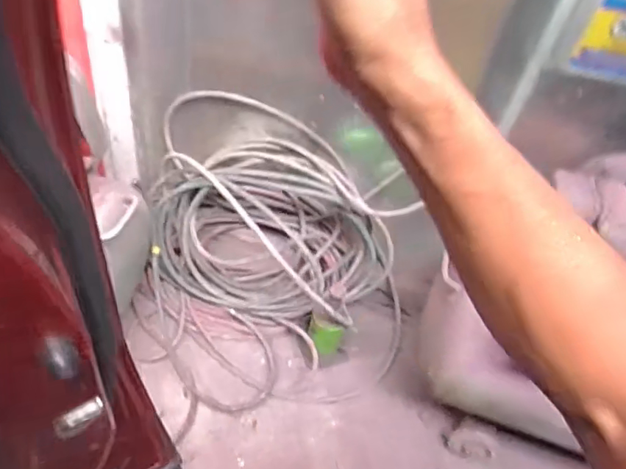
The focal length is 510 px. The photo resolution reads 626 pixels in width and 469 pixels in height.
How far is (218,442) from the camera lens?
3.498ft

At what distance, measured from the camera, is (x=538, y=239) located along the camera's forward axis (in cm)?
27.8

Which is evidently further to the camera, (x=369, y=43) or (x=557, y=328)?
(x=557, y=328)

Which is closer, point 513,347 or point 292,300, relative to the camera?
point 513,347

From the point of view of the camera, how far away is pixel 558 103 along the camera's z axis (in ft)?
3.105

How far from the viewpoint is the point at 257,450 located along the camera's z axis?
3.476 feet

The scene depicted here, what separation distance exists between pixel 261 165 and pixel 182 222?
269 mm

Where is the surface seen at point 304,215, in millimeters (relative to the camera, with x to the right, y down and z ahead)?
(-20, -43, 1183)

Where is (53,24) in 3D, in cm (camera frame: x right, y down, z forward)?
(-14.2, -11.5, 26.7)

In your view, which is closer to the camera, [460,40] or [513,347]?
[513,347]

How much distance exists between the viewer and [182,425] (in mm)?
1078

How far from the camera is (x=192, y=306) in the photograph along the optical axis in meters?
1.234

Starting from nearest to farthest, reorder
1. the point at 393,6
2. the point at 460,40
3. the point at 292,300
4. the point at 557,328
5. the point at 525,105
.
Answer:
the point at 393,6
the point at 557,328
the point at 525,105
the point at 460,40
the point at 292,300

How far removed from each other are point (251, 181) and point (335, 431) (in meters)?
0.572

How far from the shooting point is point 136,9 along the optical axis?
1.014 metres

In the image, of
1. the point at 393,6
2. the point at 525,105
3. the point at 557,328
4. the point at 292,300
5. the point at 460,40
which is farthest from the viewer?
the point at 292,300

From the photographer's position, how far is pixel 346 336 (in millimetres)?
1257

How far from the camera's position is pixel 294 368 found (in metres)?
1.210

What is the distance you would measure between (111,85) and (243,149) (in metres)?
0.323

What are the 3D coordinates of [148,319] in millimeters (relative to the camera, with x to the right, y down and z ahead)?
(-408, 210, 1227)

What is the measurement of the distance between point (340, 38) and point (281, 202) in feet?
3.046

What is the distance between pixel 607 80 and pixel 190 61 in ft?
2.658

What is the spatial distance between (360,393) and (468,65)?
777 millimetres
